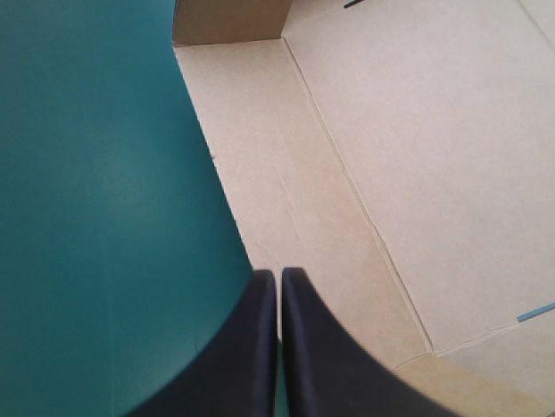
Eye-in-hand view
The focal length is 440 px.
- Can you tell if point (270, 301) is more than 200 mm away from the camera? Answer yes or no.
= no
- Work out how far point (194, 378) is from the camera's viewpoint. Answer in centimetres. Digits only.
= 7.1
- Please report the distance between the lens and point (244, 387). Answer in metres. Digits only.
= 0.068
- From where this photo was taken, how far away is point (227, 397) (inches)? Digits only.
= 2.5
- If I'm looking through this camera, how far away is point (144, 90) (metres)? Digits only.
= 0.371
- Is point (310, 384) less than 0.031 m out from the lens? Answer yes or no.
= no
